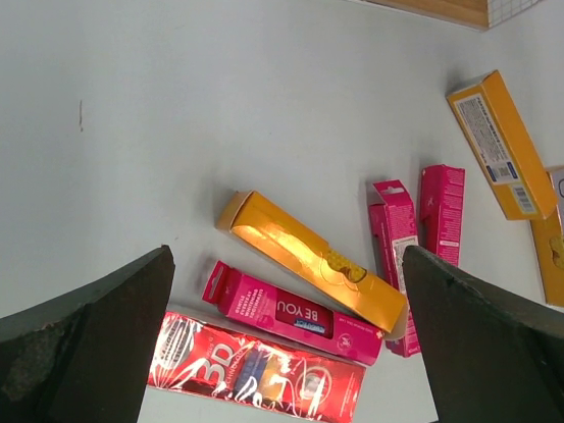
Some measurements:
Work out how far the point at (40, 183) is from the camera's viewpoint. Roughly is fine.
Answer:
30cm
Am I right that the point at (545, 111) is closer to the camera than the point at (132, 317), or not? Yes or no?
Answer:
no
What distance separates the point at (9, 105) from the camera? Roughly is fine.
Answer:
30cm
Is the point at (187, 92) nearer the camera than the point at (5, 149), or is it the reverse?
Answer:
the point at (5, 149)
Depth of the point at (18, 2) from the viewer? Roughly is fine.
Answer:
30cm
Any idea how far the point at (545, 111) is from the point at (40, 183)? Roughly is fine.
Answer:
63cm
Estimate, in the real 3D scene, the distance from the point at (9, 105) to the point at (187, 92). Roughly is fine.
Answer:
13cm
